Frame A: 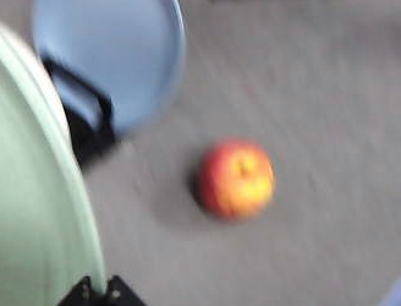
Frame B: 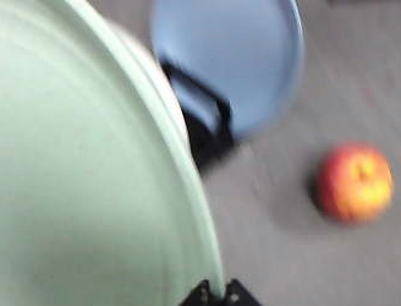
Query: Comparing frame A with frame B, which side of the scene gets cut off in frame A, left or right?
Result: left
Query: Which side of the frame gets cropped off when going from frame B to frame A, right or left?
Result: left
